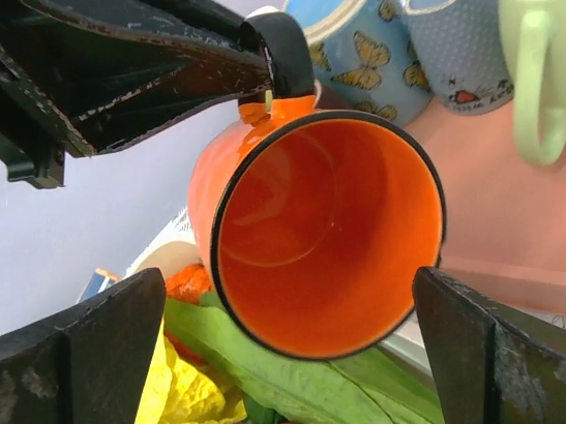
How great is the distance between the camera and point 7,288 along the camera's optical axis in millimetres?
569

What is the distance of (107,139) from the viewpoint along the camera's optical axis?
17.6 centimetres

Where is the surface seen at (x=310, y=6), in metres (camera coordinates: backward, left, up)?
(-0.316, -0.020, 0.144)

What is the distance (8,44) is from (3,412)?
0.103 meters

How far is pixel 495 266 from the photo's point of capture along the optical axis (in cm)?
24.5

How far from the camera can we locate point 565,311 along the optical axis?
242 mm

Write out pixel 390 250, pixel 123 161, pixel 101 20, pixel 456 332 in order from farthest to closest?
1. pixel 123 161
2. pixel 390 250
3. pixel 101 20
4. pixel 456 332

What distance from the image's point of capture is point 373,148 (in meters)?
0.173

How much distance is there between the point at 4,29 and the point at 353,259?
149 mm

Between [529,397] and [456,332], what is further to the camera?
[456,332]

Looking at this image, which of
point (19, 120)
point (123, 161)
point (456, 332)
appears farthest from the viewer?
point (123, 161)

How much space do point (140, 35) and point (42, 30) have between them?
0.029 metres

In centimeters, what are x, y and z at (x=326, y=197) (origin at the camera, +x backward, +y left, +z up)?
(-21.0, -2.0, 0.7)

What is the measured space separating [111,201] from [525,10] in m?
0.484

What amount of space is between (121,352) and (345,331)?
8.8cm

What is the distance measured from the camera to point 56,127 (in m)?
0.158

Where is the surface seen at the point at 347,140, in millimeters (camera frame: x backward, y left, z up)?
(-181, -26, 29)

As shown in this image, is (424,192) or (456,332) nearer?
(456,332)

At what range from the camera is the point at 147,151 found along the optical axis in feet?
1.778

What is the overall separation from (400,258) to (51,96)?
0.454 ft

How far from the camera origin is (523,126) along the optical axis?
0.774 ft

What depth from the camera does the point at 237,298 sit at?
0.515 ft

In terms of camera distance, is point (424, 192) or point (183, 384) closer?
point (424, 192)
